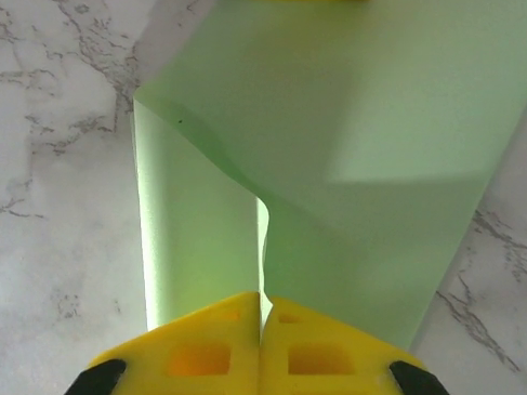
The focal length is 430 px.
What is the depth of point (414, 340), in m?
0.097
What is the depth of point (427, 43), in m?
0.121
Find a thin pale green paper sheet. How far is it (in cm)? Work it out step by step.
Pixel: (364, 117)
Edge pixels: (136, 117), (505, 147)
Size in pixels = √((505 - 136)² + (147 - 117)²) = 370 px
Physical size ≈ 10.4 cm
Distance = focal length × physical size / size in pixels = 430 × 10.4 / 370 = 12.1 cm
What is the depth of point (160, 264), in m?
0.113
